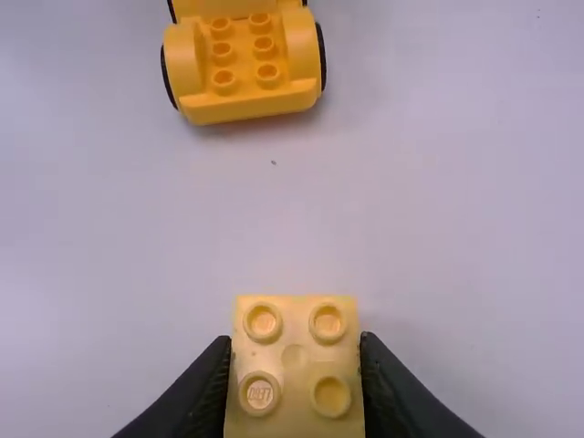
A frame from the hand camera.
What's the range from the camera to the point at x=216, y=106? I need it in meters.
0.130 meters, roughly.
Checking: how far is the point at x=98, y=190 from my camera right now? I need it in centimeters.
Close to 13.8 centimeters.
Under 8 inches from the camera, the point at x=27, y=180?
Yes
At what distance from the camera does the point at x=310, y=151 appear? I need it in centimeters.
Maybe 14.1 centimeters.
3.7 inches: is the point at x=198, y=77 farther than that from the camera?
Yes
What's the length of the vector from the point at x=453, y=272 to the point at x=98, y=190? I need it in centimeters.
Approximately 13.3 centimeters.
